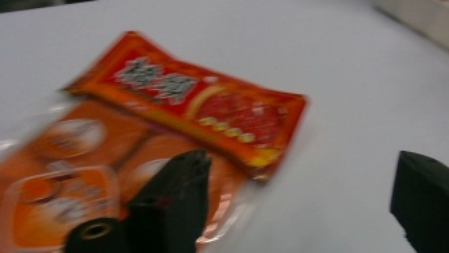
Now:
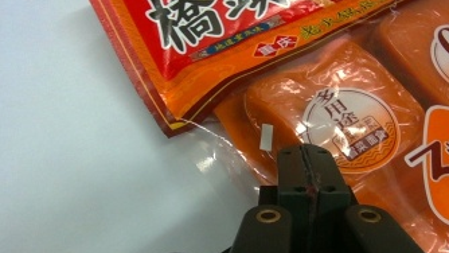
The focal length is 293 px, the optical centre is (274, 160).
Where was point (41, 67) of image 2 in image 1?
out of view
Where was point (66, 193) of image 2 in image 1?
out of view
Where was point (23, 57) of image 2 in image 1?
out of view
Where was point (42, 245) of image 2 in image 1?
out of view
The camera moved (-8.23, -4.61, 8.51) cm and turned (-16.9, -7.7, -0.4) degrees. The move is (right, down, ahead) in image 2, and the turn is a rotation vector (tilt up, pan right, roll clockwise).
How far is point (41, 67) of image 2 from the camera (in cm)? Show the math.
In image 1: out of view, so can't triangulate
Depth ≈ 13.2 cm
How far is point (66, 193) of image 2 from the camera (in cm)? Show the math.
In image 1: out of view, so can't triangulate
Depth ≈ 11.1 cm
